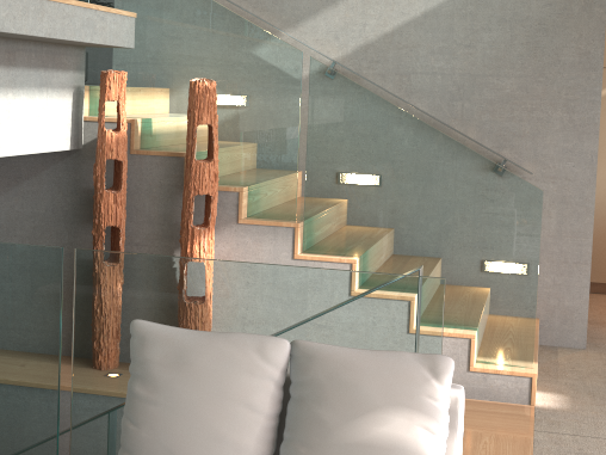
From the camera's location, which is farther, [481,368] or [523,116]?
[523,116]

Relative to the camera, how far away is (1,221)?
611 cm

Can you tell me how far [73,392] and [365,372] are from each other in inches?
54.8

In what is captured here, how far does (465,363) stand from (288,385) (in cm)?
265

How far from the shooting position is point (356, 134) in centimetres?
567

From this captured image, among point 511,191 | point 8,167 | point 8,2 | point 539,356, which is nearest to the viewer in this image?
point 8,2

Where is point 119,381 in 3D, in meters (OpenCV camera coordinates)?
(-0.66, 0.55, 3.82)

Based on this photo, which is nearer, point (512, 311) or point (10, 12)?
point (10, 12)

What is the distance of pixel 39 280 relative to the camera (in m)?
3.85

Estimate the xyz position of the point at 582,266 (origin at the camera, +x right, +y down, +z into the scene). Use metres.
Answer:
(1.78, 0.25, 6.78)

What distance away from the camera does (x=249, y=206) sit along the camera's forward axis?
5850 mm

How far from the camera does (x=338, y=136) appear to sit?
18.7ft

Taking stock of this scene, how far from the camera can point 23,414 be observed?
3925mm

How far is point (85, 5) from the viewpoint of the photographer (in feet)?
16.9

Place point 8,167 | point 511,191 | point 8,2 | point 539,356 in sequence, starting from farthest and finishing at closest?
point 539,356 > point 8,167 > point 511,191 > point 8,2

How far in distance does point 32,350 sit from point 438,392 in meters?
1.68

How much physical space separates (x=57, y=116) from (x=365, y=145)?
65.3 inches

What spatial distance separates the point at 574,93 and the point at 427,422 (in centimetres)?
427

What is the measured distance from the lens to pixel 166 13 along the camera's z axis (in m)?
5.83

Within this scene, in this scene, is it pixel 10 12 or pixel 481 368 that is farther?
pixel 481 368

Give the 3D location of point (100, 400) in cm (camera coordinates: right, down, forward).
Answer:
(-73, 62, 385)

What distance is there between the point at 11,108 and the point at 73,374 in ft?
5.82

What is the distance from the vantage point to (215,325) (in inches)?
146
